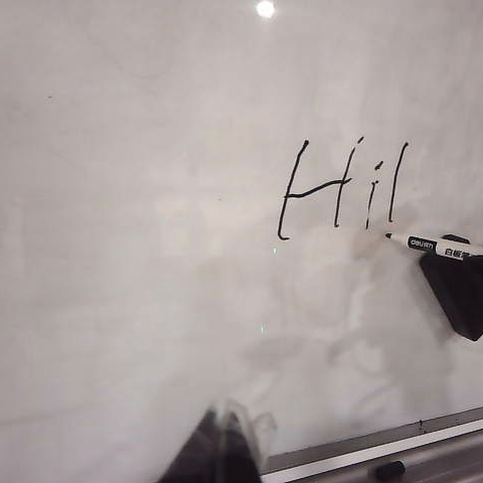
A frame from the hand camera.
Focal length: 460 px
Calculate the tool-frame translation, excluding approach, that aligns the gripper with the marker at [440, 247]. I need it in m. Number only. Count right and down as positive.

(0.163, 0.120)

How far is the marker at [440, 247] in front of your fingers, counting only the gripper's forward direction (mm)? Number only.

289

